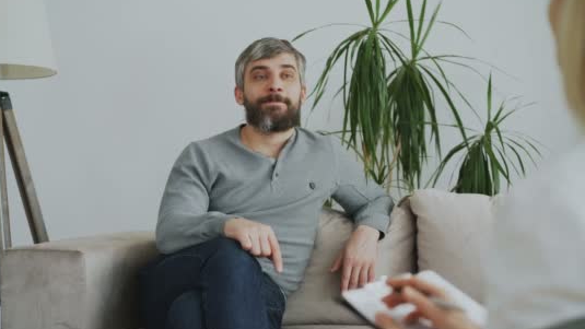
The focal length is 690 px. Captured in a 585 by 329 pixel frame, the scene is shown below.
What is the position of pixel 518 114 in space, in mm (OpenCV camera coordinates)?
(909, -202, 2791)

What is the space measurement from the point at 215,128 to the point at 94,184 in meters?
0.62

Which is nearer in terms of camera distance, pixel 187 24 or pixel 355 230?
pixel 355 230

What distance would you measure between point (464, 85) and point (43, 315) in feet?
5.96

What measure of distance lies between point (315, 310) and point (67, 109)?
1.66 m

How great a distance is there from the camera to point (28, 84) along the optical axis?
310 centimetres

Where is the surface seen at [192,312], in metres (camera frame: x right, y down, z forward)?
(-0.24, 0.35, 1.64)

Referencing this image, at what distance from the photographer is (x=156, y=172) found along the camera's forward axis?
3.04 metres

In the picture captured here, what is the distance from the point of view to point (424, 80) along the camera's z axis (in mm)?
2670

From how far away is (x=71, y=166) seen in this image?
309 cm

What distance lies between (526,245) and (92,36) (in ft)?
9.22

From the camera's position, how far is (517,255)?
55cm

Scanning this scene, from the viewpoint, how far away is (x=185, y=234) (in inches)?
72.5

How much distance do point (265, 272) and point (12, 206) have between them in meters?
1.66

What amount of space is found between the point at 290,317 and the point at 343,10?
1.41 m

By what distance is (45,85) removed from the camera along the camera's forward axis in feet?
10.1

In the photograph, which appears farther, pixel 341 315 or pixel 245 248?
pixel 341 315

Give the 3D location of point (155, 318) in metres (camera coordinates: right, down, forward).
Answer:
(-0.36, 0.41, 1.83)

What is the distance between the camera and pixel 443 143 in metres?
2.83

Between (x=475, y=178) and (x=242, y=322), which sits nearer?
(x=242, y=322)

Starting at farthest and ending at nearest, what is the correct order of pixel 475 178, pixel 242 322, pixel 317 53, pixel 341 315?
pixel 317 53, pixel 475 178, pixel 341 315, pixel 242 322

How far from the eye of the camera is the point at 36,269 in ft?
5.89

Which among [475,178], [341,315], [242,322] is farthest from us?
[475,178]
